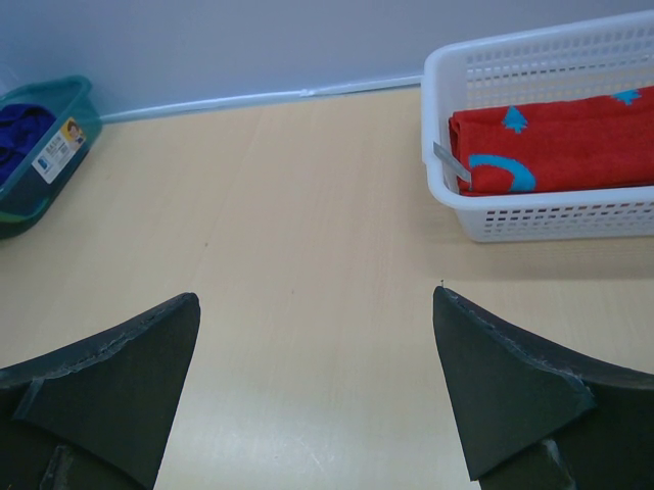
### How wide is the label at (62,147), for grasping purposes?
about 0.042 m

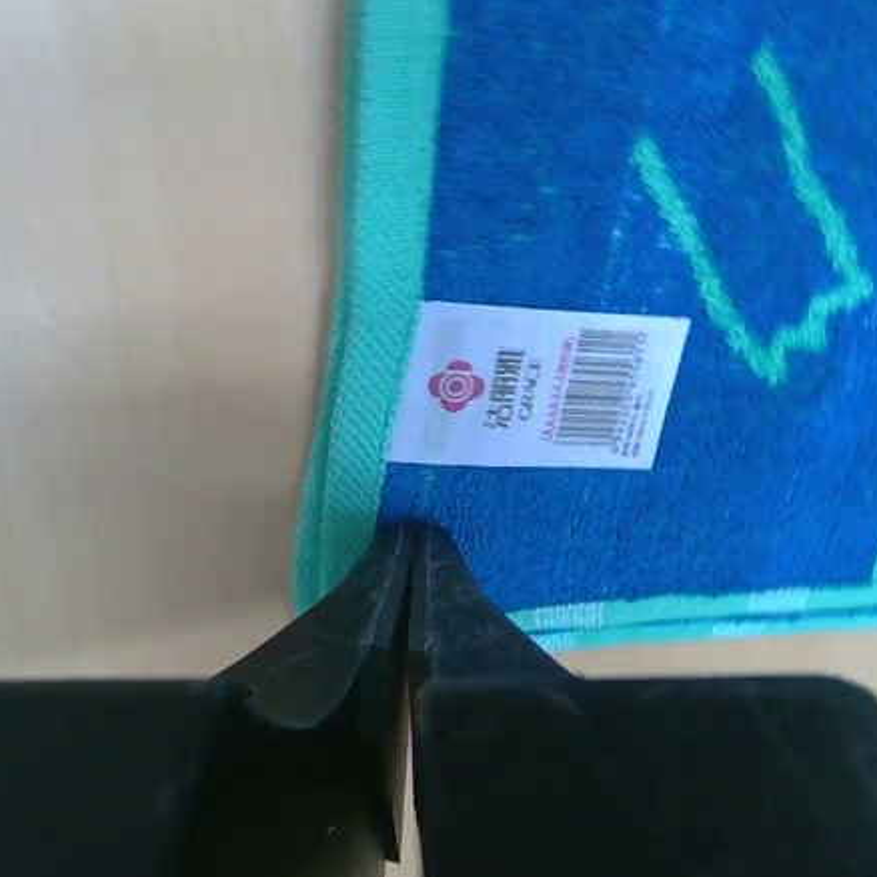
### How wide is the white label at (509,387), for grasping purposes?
about 0.029 m

